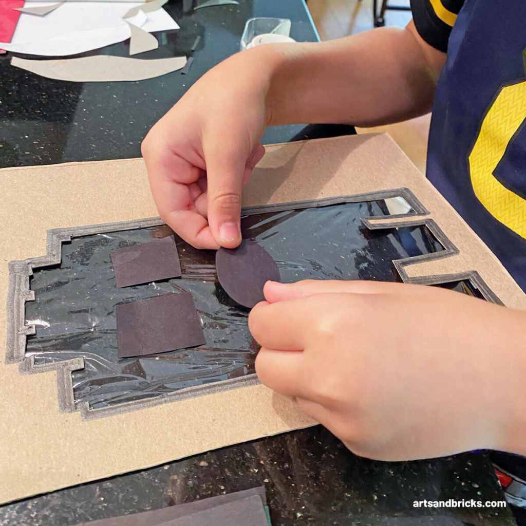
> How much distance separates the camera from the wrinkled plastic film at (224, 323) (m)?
It's roughly 0.347 m from the lens.
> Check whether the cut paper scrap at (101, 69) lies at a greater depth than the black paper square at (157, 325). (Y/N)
Y
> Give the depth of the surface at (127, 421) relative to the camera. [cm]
About 31.1 cm.
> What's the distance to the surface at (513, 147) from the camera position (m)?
About 0.376 m from the camera.
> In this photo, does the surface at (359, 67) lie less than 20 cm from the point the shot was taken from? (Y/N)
N
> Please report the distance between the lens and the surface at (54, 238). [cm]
It's 36.4 cm away.
